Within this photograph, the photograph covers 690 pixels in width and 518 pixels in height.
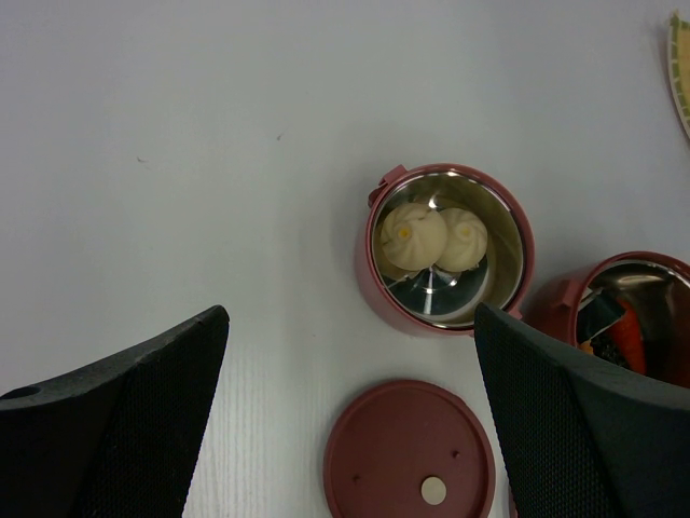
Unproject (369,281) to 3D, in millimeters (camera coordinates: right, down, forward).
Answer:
(15, 17, 343)

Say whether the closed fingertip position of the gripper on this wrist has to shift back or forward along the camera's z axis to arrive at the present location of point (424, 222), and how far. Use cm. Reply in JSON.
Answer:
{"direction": "forward", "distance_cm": 19.8}

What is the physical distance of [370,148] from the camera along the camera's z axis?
42.3cm

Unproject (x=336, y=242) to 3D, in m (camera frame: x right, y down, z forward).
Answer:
(-0.013, -0.017, 0.397)

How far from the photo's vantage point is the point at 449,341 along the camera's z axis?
389mm

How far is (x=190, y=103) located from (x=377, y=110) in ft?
0.61

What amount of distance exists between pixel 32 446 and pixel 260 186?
13.98 inches

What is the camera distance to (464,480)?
14.02 inches

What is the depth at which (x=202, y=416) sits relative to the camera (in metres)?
0.12

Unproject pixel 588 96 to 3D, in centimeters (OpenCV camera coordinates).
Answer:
(26.8, -18.5, 47.2)

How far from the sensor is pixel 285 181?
0.40 metres

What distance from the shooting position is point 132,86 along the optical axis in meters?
0.41

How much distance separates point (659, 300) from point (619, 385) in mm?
355

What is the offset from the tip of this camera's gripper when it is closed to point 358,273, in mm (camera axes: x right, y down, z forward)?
(9, -7, 233)

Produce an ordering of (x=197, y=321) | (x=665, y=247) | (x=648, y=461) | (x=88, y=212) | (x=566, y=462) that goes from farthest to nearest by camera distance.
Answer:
(x=665, y=247) → (x=88, y=212) → (x=197, y=321) → (x=566, y=462) → (x=648, y=461)

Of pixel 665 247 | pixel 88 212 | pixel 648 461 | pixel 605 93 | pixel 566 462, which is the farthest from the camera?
pixel 605 93

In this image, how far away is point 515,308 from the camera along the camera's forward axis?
1.107 ft

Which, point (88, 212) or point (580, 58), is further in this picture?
point (580, 58)

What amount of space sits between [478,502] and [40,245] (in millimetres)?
434

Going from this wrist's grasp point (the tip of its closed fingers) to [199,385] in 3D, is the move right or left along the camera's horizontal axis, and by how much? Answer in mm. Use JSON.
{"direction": "left", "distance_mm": 42}

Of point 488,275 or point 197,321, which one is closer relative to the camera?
point 197,321

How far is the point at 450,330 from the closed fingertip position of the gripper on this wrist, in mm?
198

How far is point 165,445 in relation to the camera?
0.330 ft

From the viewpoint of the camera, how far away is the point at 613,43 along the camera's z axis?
0.49 metres

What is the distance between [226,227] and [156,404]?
0.30m

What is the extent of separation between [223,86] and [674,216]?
1.620 ft
